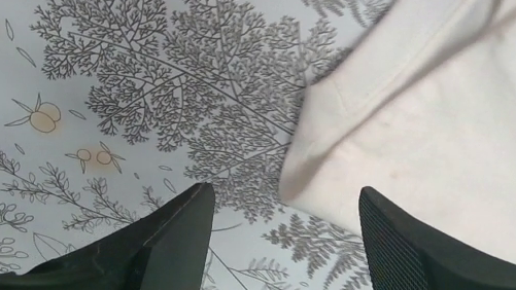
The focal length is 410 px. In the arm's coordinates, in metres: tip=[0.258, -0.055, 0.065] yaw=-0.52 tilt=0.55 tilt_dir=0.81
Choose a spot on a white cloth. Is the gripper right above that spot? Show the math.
White cloth: at (476, 108)
Going straight down, the gripper lands at: (268, 148)
Offset right in the image ≈ 0.103 m
Offset up in the image ≈ 0.017 m
Image right, in the arm's axes = (cos(yaw), sin(yaw)) = (cos(-0.52), sin(-0.52)) = (0.868, -0.497)
Image up, in the arm's axes = (-sin(yaw), cos(yaw)) = (0.497, 0.868)
Move = offset right × image right + offset up × image up = 0.103 × (0.868, -0.497) + 0.017 × (0.497, 0.868) = (0.098, -0.036) m
Goal = tip + move = (0.258, -0.055) + (0.098, -0.036) = (0.356, -0.091) m
Distance to move = √(0.098² + (-0.036)²) = 0.104 m
Lined up (within 0.02 m)? 0.104 ≥ 0.02, so no
